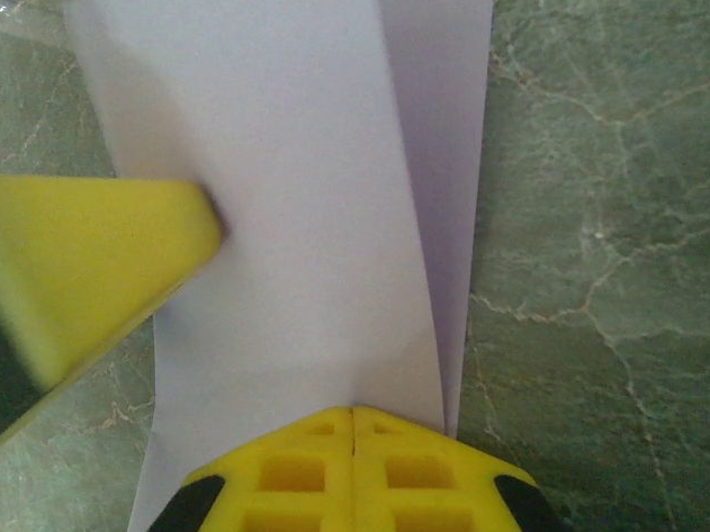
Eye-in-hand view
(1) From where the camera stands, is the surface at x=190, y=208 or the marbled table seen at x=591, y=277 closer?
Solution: the marbled table seen at x=591, y=277
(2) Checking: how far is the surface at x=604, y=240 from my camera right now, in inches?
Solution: approx. 2.4 in
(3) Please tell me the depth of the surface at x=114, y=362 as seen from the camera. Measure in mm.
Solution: approx. 124 mm
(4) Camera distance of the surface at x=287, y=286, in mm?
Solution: approx. 91 mm
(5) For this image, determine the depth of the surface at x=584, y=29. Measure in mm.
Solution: approx. 59 mm
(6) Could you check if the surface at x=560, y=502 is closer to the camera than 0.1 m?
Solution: yep
